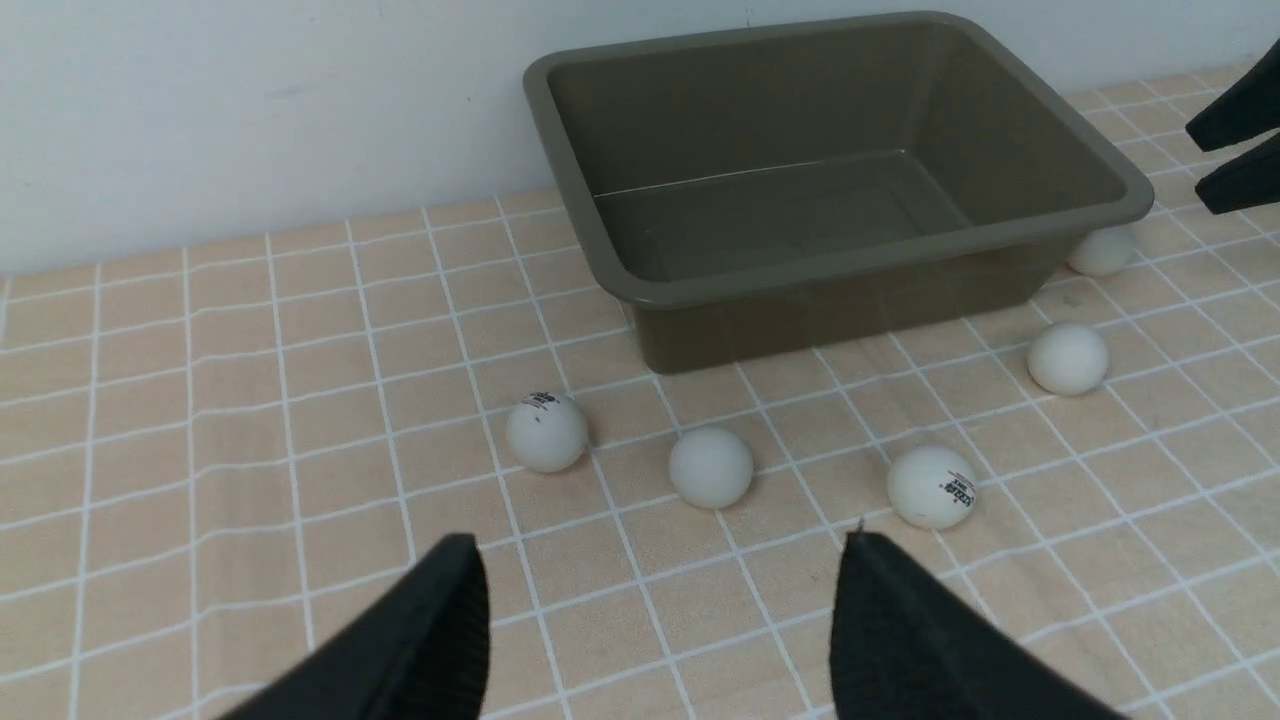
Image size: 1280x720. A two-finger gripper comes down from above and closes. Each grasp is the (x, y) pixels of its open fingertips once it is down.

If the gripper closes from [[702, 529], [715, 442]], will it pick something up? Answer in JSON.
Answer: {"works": false, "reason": "blocked"}

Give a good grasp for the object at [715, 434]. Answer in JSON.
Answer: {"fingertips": [[626, 477], [792, 486]]}

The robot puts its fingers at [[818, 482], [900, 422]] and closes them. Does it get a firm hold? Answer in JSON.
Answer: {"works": false, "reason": "misses"}

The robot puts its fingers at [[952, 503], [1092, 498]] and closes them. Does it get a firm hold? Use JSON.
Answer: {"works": false, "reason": "finger_hits_object"}

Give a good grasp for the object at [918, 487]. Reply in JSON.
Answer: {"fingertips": [[863, 476], [984, 533]]}

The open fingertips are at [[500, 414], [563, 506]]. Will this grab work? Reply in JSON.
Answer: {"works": true}

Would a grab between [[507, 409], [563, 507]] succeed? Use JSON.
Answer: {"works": true}

